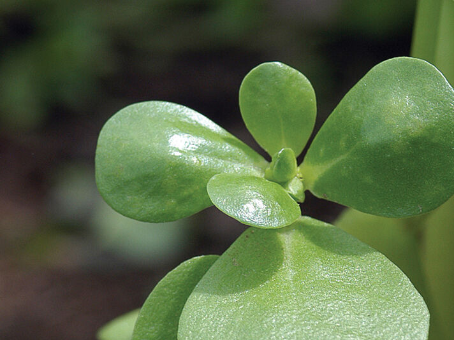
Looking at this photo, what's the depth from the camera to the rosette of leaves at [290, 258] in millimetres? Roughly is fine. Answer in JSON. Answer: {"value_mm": 92}
